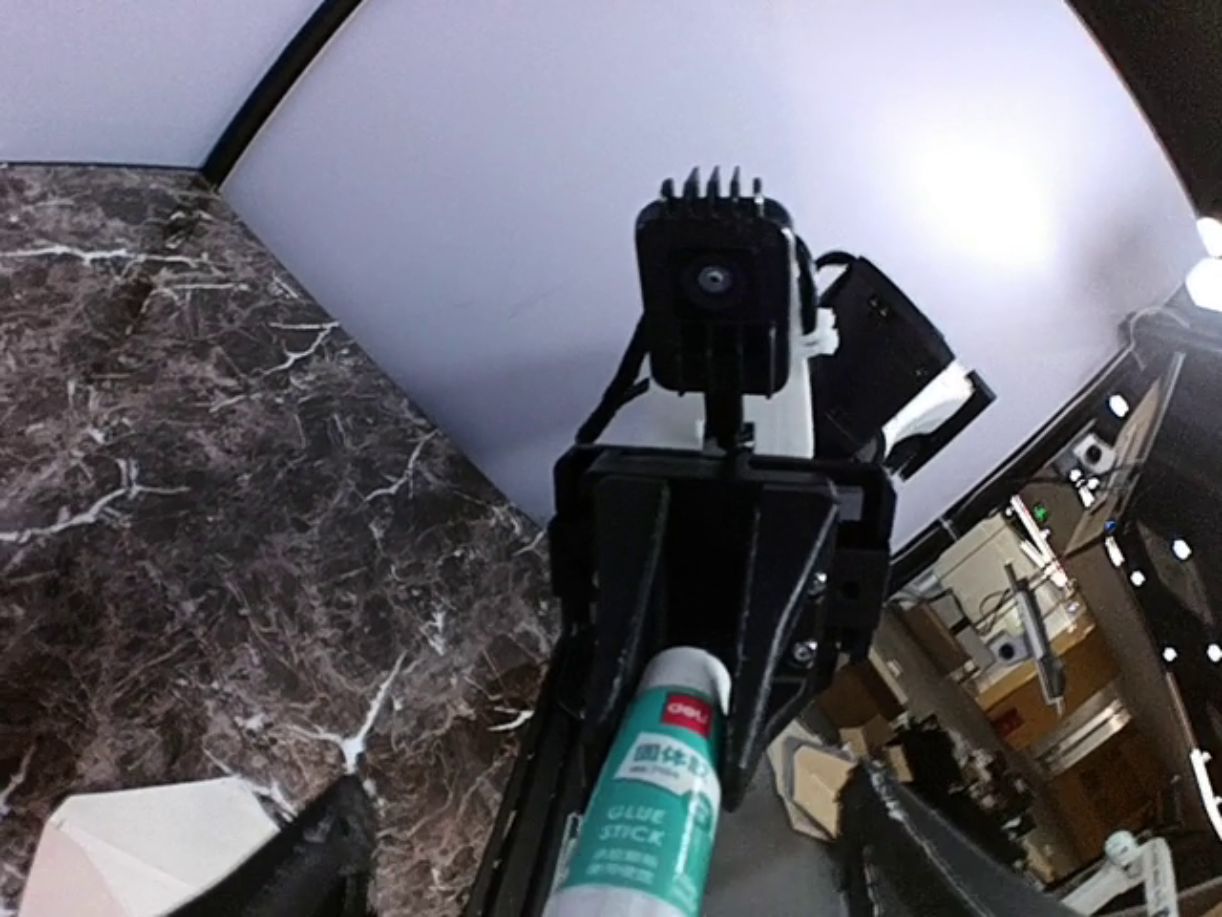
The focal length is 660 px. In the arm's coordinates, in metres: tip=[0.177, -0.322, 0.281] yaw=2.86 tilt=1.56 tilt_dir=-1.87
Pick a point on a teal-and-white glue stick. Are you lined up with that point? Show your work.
Teal-and-white glue stick: at (638, 864)
Where the gripper would land if lowered straight down: (598, 815)
Gap right in the picture: about 0.006 m
Gap up in the picture: about -0.009 m
Picture right, in the arm's axes = (cos(yaw), sin(yaw)) = (cos(2.86), sin(2.86)) = (-0.961, 0.278)
Picture up, in the arm's axes = (-sin(yaw), cos(yaw)) = (-0.278, -0.961)
Move = gap right * picture right + gap up * picture up = 0.006 * (-0.961, 0.278) + (-0.009) * (-0.278, -0.961) = (-0.003, 0.010) m
New position = tip + move = (0.177, -0.322) + (-0.003, 0.010) = (0.174, -0.312) m
Distance to move = sqrt((-0.003)^2 + 0.010^2) = 0.010 m
Lined up (within 0.02 m)? 0.010 < 0.02, so yes
